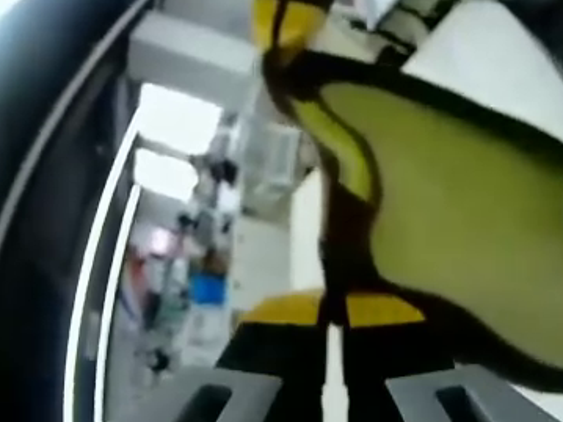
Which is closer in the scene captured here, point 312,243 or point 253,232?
point 312,243

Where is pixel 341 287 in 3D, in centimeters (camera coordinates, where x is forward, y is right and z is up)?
(11.6, 2.0, -2.8)

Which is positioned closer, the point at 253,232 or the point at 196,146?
the point at 253,232

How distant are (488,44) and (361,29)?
1.728 feet

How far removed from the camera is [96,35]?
3.126 meters

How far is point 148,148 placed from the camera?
5.732 m

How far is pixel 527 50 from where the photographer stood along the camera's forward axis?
474mm

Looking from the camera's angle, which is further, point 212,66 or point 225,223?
point 212,66

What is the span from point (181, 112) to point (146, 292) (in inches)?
126.55

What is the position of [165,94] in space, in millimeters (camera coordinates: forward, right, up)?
(4887, -1903, 1757)

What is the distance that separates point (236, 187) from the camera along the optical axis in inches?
125.12

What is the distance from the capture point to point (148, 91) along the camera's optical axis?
15.968ft

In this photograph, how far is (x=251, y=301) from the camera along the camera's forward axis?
8.310ft

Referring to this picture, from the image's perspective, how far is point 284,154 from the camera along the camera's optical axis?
271.3 cm

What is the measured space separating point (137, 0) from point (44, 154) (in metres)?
2.457

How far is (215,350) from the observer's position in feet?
7.942

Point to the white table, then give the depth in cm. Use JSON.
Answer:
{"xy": [482, 44], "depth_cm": 60.0}

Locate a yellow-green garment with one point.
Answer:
[474,220]

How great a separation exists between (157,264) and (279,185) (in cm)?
404.1
